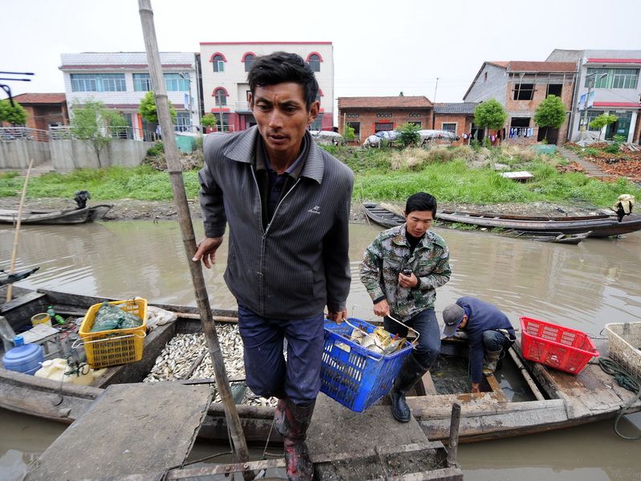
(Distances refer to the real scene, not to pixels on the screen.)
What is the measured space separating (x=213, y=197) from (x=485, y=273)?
7179 mm

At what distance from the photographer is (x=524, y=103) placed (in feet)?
83.7

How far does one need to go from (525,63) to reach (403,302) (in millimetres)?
30252

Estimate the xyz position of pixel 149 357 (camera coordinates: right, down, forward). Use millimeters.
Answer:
(-1862, 1280, 3817)

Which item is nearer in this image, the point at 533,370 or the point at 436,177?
the point at 533,370

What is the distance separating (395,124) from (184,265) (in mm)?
24098

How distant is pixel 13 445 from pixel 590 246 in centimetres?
1275

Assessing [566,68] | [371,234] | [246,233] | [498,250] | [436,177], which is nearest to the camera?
[246,233]

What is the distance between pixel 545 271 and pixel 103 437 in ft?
28.3

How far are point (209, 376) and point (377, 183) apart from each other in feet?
50.1

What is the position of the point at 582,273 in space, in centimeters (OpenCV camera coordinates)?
(597, 75, 754)

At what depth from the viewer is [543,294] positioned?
6348 millimetres

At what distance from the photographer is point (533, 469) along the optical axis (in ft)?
8.99

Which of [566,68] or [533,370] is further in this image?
[566,68]

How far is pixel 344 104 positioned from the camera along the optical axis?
90.6 feet

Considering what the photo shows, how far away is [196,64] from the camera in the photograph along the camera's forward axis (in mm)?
27731

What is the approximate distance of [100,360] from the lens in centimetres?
336

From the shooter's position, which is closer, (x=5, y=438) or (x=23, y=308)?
(x=5, y=438)

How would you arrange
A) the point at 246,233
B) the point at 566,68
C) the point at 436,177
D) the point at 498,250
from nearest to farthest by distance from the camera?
1. the point at 246,233
2. the point at 498,250
3. the point at 436,177
4. the point at 566,68

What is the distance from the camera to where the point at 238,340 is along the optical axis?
4.12m

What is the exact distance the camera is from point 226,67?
27686 millimetres

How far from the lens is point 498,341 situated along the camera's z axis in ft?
10.8

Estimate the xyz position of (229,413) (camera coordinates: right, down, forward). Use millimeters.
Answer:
(-540, 1036, 2067)
